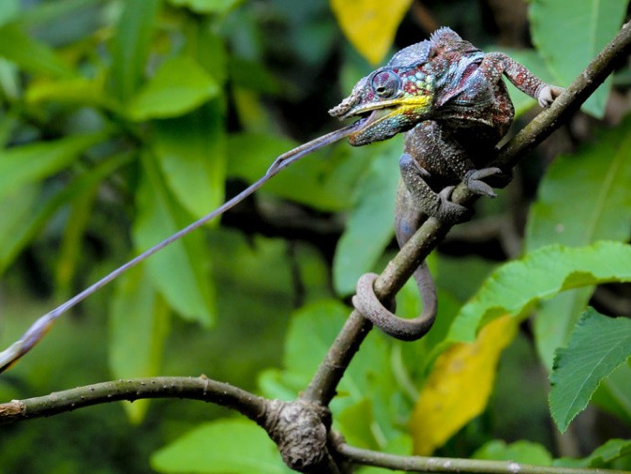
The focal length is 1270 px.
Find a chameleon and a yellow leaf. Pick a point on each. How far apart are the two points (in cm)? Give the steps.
Chameleon: pixel (430, 164), depth: about 38.0 cm
Yellow leaf: pixel (458, 386), depth: about 50.7 cm
Offset across the image: about 8.5 cm
Depth offset = 50.7 - 38.0 = 12.7 cm
Total distance = sqrt(offset across the image^2 + depth offset^2) = sqrt(8.5^2 + 12.7^2) = 15.3 cm
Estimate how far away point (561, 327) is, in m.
0.495
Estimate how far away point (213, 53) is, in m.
0.652
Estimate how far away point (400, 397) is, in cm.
53.9
